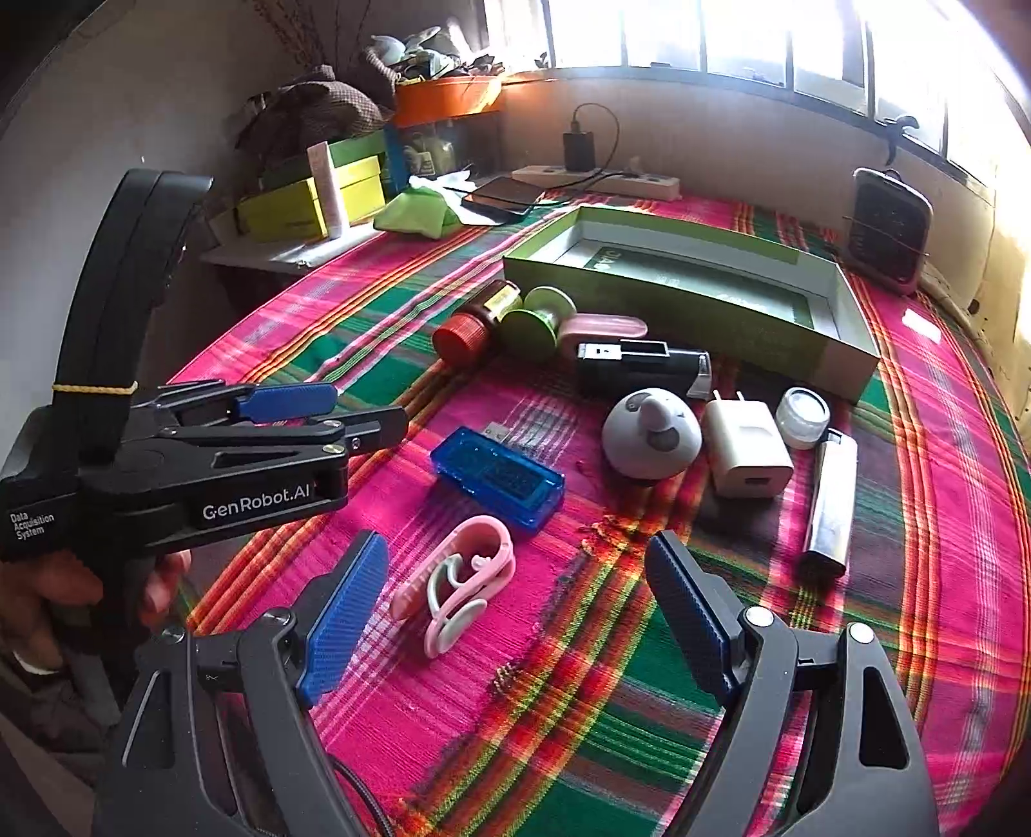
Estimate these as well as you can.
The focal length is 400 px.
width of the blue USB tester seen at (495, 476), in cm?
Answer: 2.6
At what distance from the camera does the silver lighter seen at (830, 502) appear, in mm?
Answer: 126
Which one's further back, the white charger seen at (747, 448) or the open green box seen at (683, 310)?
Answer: open green box
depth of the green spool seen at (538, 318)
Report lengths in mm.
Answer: 194
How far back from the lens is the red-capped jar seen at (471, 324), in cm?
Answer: 20.4
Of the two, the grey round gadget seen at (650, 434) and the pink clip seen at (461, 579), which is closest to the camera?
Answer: pink clip
